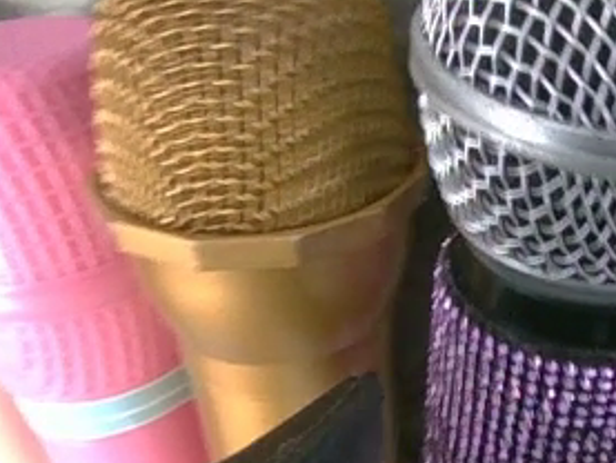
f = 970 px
1. what's the real distance the spot at [403, 156] to the spot at [361, 299]
Use a full sentence.
The spot at [403, 156] and the spot at [361, 299] are 2.2 centimetres apart.
2. what's the real distance the spot at [61, 52] to the spot at [150, 25]
Use a full sentence.
The spot at [61, 52] and the spot at [150, 25] are 3.7 centimetres apart.
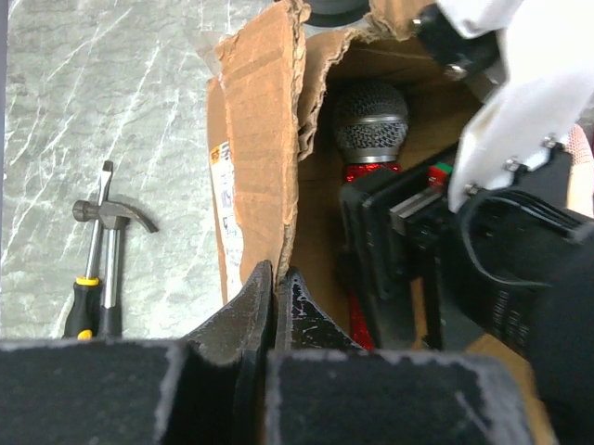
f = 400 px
3. what's the real distance the spot at [195, 277] to the spot at [461, 20]
Use a full sentence.
The spot at [195, 277] and the spot at [461, 20] are 28.0 centimetres apart.
4. what's the real distance the spot at [563, 34] to the spot at [54, 226]
Use a full sentence.
The spot at [563, 34] and the spot at [54, 226] are 37.0 centimetres apart.
